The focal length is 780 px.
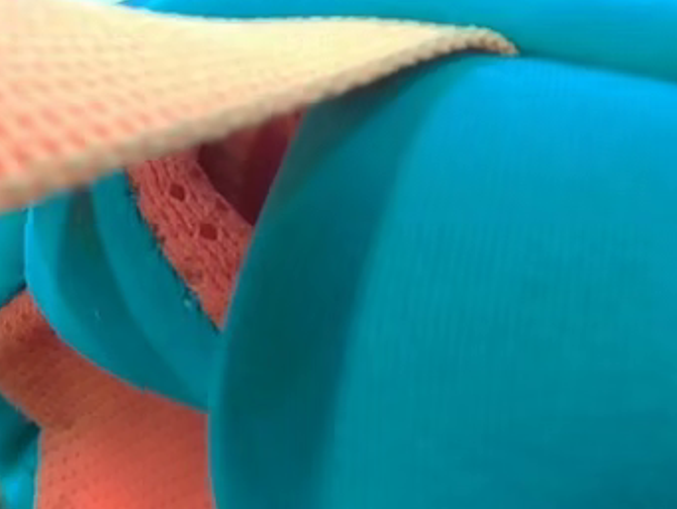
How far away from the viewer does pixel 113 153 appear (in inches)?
1.91

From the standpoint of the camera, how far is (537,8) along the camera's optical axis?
0.07m

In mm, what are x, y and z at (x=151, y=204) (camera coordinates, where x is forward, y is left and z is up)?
(86, 20, 5)

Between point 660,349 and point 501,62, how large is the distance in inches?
1.05

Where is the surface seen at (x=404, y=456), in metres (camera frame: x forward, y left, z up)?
(0.058, -0.005, -0.015)

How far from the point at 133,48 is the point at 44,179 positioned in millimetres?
12

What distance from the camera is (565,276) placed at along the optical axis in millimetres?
57

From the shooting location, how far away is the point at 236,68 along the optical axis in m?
0.05

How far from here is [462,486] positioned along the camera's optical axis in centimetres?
5.8

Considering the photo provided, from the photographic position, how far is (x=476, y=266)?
5.8 cm

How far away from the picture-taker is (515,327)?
57 mm

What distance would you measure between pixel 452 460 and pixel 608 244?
20 millimetres

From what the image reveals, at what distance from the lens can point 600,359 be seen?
0.181 feet

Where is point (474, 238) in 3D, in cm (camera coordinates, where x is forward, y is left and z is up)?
(5.8, -1.0, 0.1)

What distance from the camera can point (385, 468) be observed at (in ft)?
0.19

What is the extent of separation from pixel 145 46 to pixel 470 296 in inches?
1.11
